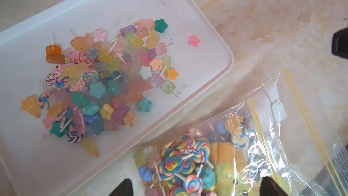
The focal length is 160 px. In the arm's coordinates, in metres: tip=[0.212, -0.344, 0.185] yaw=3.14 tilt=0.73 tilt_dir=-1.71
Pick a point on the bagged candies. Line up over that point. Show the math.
Bagged candies: at (181, 165)
Where the gripper would land: (183, 159)
Gap right in the image ≈ -0.002 m
Gap up in the image ≈ -0.006 m
Image right, in the arm's axes = (cos(yaw), sin(yaw)) = (cos(3.14), sin(3.14)) = (-1.000, 0.002)
Image up, in the arm's axes = (-sin(yaw), cos(yaw)) = (-0.002, -1.000)
Move = gap right · image right + gap up · image up = -0.002 · (-1.000, 0.002) + (-0.006) · (-0.002, -1.000) = (0.002, 0.006) m
Goal = tip + move = (0.212, -0.344) + (0.002, 0.006) = (0.214, -0.338) m
Length of the move = √(0.002² + 0.006²) = 0.006 m
Lined up before moving (within 0.02 m)? 0.006 < 0.02, so yes
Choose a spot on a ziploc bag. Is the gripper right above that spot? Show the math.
Ziploc bag: at (240, 152)
Where the gripper would land: (183, 159)
Gap right in the image ≈ 0.078 m
Gap up in the image ≈ 0.008 m
Image right, in the arm's axes = (cos(yaw), sin(yaw)) = (cos(3.14), sin(3.14)) = (-1.000, 0.002)
Image up, in the arm's axes = (-sin(yaw), cos(yaw)) = (-0.002, -1.000)
Move = gap right · image right + gap up · image up = 0.078 · (-1.000, 0.002) + 0.008 · (-0.002, -1.000) = (-0.078, -0.008) m
Goal = tip + move = (0.212, -0.344) + (-0.078, -0.008) = (0.134, -0.352) m
Length of the move = √((-0.078)² + (-0.008)²) = 0.078 m
Lined up (within 0.02 m)? 0.078 ≥ 0.02, so no
